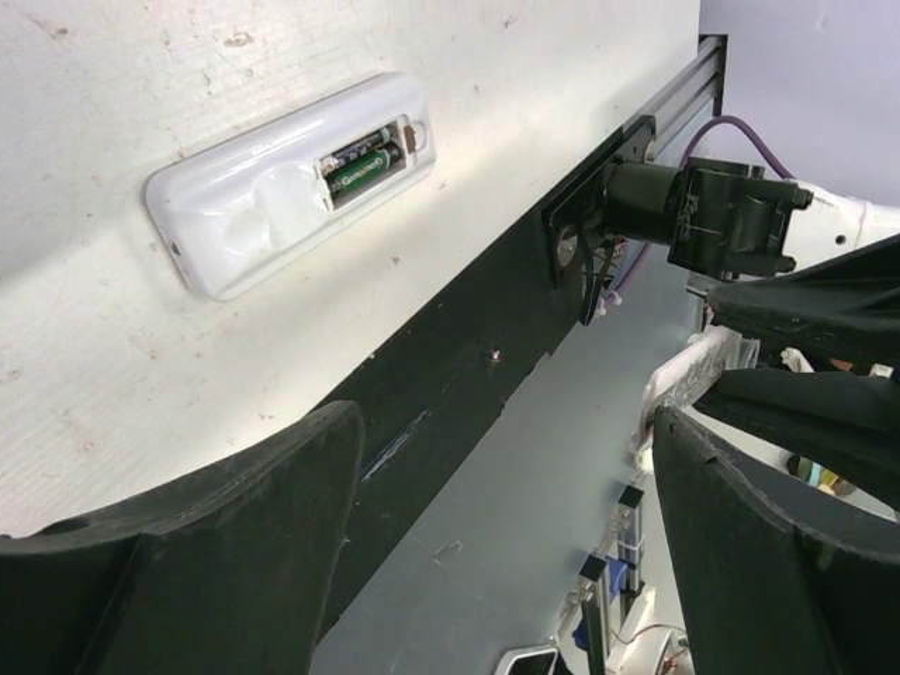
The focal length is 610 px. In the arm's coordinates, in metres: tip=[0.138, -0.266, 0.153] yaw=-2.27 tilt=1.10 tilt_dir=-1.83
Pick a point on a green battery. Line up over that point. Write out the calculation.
Green battery: pixel (362, 172)
Going straight down, the gripper lands at: (158, 294)
Error right in the image ≈ 0.084 m
Error up in the image ≈ 0.029 m
Image right, in the arm's axes = (cos(yaw), sin(yaw)) = (cos(-2.27), sin(-2.27)) = (-0.644, -0.765)
Image up, in the arm's axes = (-sin(yaw), cos(yaw)) = (0.765, -0.644)
Move = error right × image right + error up × image up = 0.084 × (-0.644, -0.765) + 0.029 × (0.765, -0.644) = (-0.032, -0.083) m
Goal = tip + move = (0.138, -0.266) + (-0.032, -0.083) = (0.106, -0.349) m
Distance to move = √((-0.032)² + (-0.083)²) = 0.089 m
Lined up before the move (within 0.02 m)? 0.089 ≥ 0.02, so no
